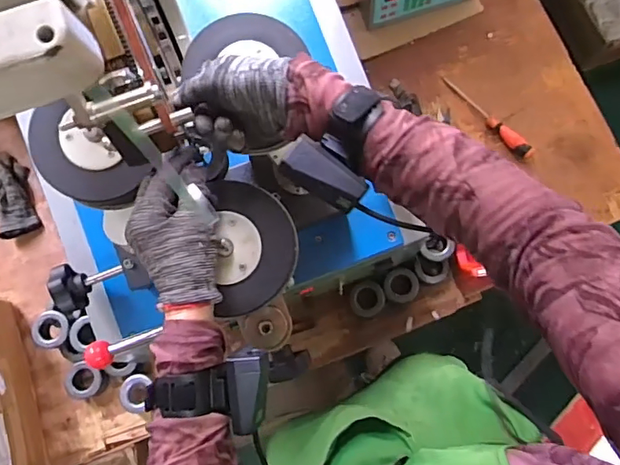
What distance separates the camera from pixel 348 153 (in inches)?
16.25

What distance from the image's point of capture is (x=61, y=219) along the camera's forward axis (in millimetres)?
722

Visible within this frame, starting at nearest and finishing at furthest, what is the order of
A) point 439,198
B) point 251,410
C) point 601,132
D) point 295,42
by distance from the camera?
point 439,198
point 251,410
point 295,42
point 601,132

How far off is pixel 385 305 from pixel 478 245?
505 mm

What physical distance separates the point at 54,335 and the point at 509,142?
86.4 centimetres

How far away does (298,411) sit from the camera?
1.383 m

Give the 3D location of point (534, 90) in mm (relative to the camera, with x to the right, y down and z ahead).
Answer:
(430, -271, 956)

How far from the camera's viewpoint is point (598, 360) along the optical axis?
0.918 feet

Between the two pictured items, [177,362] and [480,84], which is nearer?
[177,362]

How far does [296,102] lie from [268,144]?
6.1cm

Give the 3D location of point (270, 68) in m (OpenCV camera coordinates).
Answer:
(-0.032, -0.134, 0.413)

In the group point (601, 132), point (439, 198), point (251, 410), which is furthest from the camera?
point (601, 132)

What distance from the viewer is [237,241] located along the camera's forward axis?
0.492 m

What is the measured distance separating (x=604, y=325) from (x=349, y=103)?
229mm

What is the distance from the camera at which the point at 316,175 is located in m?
0.399

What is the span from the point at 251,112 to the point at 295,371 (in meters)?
0.341

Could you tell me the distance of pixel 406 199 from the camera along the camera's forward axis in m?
0.403

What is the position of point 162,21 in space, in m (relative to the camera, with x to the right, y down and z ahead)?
(-0.181, -0.259, 0.621)

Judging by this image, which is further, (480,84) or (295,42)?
(480,84)

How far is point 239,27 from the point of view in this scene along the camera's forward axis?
51.2 cm

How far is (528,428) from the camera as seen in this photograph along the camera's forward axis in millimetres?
561

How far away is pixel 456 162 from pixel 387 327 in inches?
21.79

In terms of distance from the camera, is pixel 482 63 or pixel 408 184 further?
pixel 482 63
